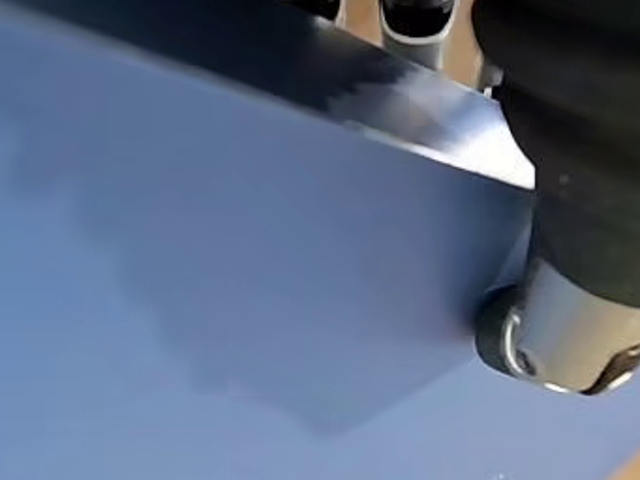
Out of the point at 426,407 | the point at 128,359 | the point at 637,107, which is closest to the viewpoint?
the point at 637,107

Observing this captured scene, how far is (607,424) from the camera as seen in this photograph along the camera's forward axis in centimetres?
15.9

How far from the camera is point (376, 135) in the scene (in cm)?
7.8

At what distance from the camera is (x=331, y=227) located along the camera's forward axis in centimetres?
8.2

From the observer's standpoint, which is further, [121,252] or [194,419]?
[194,419]

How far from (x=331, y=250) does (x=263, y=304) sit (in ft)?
0.043

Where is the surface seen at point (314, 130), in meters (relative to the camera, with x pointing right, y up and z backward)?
(-0.001, 0.014, -0.074)

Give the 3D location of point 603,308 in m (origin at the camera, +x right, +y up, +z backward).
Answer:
(0.038, -0.009, -0.076)

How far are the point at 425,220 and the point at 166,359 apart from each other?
1.69 inches

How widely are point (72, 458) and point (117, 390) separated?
0.015 m

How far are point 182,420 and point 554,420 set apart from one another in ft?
0.318

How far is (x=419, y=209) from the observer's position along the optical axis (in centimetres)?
8.3

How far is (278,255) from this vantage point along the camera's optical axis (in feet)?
0.270

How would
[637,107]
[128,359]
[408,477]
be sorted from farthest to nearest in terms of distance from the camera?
1. [408,477]
2. [128,359]
3. [637,107]

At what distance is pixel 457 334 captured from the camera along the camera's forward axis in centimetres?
10.2

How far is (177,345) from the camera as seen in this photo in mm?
86

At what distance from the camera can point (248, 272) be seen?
83mm

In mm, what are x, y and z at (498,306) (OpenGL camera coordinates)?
(29, -11, -93)

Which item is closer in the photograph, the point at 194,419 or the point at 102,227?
the point at 102,227

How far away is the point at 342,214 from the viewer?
0.266ft

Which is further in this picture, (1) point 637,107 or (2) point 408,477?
(2) point 408,477
